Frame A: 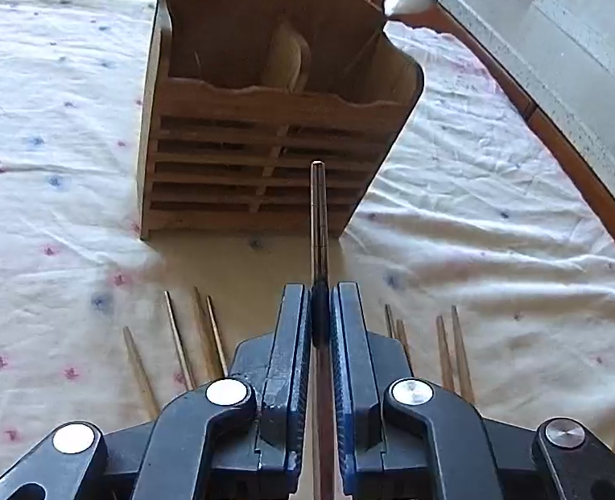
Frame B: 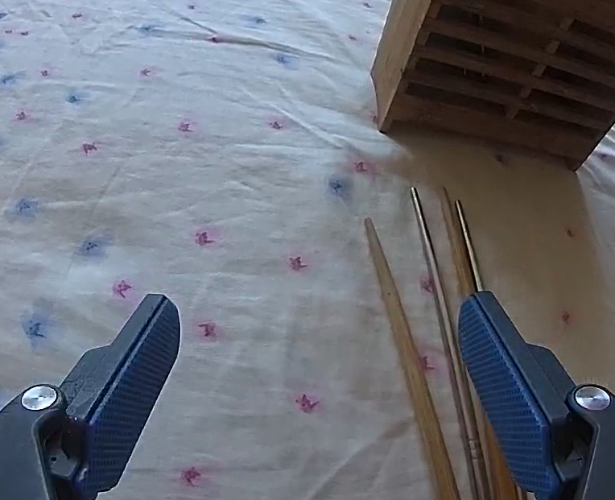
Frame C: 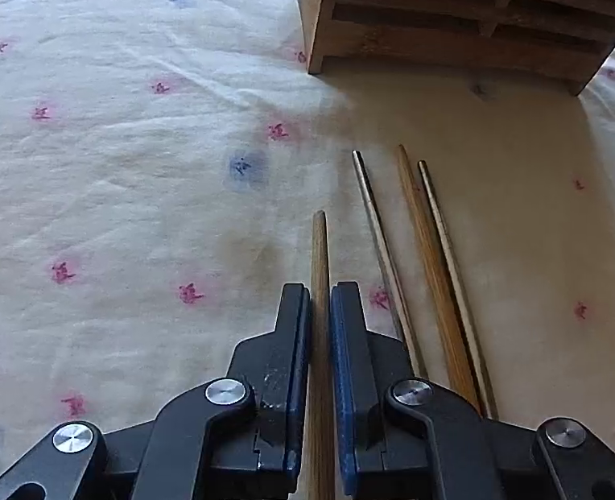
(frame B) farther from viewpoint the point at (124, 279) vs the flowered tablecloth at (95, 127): The flowered tablecloth at (95, 127).
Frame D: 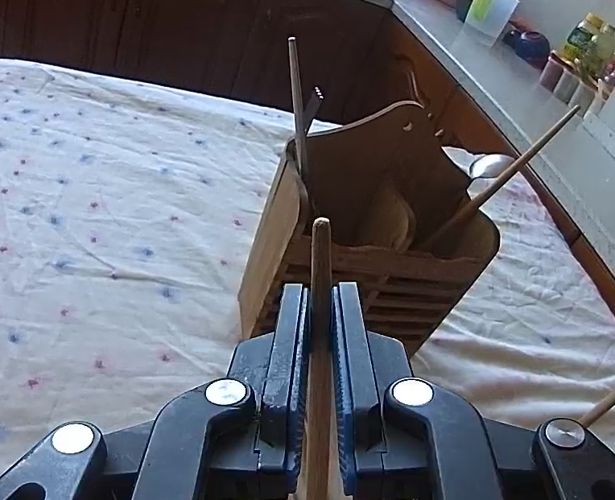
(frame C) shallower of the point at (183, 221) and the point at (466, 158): The point at (183, 221).
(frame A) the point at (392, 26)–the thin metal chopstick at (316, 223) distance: 57.6 centimeters.
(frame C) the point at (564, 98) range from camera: 20.6 centimeters.
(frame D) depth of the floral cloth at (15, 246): 33.1 centimeters.
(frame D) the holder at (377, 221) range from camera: 33.1 centimeters.
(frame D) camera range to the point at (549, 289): 54.5 centimeters.
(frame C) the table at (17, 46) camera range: 16.5 centimeters.
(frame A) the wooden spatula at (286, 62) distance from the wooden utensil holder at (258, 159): 5.5 centimeters.
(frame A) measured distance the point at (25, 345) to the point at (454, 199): 35.4 centimeters.
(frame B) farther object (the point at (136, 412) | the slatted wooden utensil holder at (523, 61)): The slatted wooden utensil holder at (523, 61).
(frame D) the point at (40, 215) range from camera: 36.2 centimeters.
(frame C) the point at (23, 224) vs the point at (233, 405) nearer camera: The point at (233, 405).
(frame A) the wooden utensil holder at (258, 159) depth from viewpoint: 27.0 centimeters.
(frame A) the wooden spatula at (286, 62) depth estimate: 24.6 centimeters.
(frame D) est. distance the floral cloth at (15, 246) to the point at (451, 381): 36.2 centimeters.
